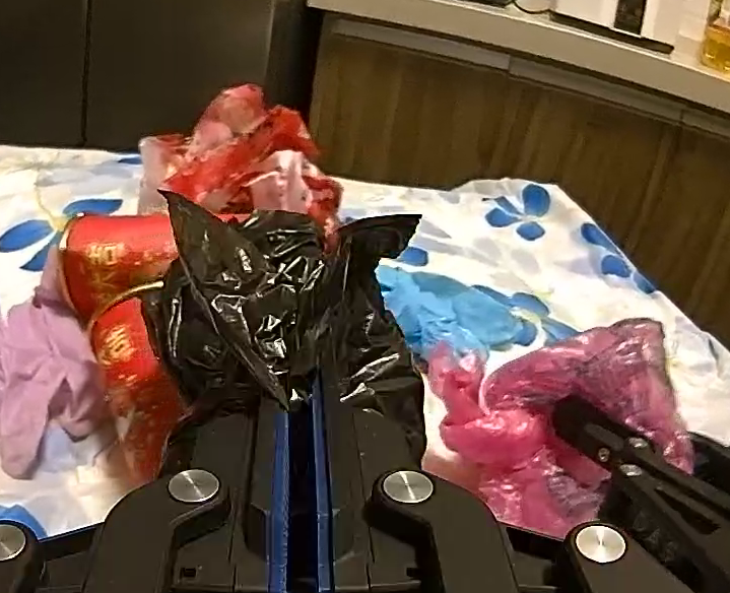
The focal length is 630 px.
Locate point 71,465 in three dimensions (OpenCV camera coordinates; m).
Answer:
(-0.114, 0.071, 0.222)

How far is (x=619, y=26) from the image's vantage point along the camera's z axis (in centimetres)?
102.2

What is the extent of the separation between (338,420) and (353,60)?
38.22 inches

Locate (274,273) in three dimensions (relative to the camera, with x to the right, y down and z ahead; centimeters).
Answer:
(-1.9, -0.5, 12.7)

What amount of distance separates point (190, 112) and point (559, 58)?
60.3 cm

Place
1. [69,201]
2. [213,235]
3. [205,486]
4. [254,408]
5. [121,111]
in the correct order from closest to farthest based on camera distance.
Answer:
[205,486]
[254,408]
[213,235]
[69,201]
[121,111]

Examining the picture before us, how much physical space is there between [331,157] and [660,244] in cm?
59.8

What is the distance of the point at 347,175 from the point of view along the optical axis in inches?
42.47

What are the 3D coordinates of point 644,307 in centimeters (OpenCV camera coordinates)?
(22.5, 1.4, 46.5)

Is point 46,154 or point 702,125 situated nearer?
point 46,154

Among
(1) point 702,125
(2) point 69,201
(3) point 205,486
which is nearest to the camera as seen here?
(3) point 205,486

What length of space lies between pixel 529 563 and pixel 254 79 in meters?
0.926

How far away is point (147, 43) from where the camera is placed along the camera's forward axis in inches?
36.12

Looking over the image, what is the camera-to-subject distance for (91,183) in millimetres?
455

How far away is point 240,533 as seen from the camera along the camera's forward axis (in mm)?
77

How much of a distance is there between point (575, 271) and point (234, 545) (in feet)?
1.581

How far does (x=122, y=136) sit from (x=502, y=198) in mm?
712

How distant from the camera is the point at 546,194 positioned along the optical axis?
62.5cm

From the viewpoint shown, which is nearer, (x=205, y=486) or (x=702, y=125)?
(x=205, y=486)

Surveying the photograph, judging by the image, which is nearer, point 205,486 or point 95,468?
point 205,486

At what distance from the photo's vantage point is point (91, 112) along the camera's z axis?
101.0cm

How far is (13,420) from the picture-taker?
0.206 m

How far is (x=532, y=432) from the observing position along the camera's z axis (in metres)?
0.243
